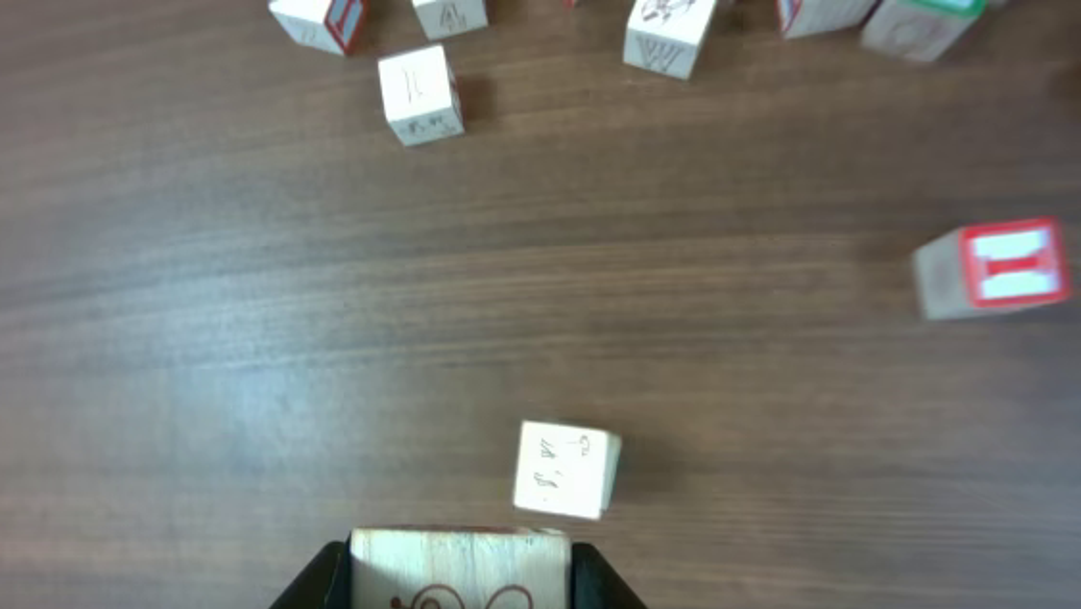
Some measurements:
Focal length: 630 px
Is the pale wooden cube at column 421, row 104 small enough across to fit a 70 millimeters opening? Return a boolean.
true
